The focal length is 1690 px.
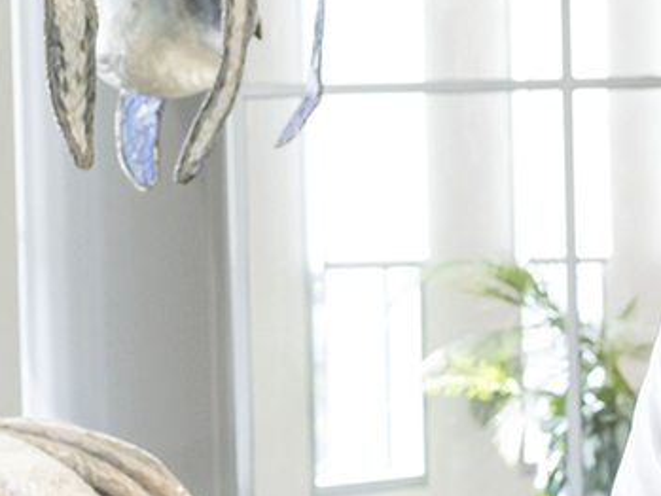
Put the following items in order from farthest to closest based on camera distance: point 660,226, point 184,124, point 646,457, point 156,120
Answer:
point 660,226
point 184,124
point 156,120
point 646,457

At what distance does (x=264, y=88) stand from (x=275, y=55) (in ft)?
0.47

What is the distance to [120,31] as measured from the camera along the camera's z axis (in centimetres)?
178

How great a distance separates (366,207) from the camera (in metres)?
7.18

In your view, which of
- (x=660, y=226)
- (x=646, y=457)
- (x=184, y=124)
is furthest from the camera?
(x=660, y=226)

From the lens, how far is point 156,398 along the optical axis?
5.92 m

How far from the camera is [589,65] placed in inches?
276

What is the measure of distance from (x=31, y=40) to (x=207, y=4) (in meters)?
4.36

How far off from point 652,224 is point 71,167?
2.49 metres

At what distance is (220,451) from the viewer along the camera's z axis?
6.29 m

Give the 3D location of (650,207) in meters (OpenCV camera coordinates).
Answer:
(1.33, -0.17, 6.95)

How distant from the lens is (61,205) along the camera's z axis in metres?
5.77

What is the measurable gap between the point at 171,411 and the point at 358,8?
6.65 ft

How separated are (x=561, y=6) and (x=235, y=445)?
2.26 meters

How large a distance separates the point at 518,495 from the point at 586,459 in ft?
1.08

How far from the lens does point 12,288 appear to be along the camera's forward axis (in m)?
6.85

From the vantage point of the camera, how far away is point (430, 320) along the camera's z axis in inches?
282

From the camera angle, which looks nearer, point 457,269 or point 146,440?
point 146,440

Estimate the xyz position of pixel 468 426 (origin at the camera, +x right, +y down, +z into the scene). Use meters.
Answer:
(0.58, 0.76, 7.15)

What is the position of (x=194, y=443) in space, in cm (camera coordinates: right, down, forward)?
(-48, 69, 609)

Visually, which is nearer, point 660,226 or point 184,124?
point 184,124

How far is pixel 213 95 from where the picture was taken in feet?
4.54

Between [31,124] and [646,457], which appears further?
[31,124]
